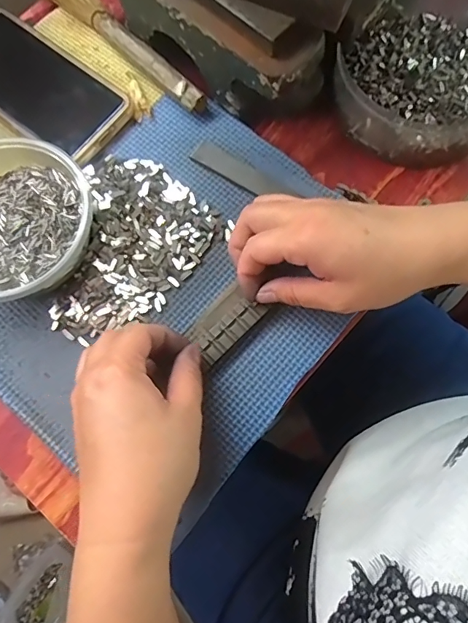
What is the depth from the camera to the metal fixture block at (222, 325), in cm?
31.6
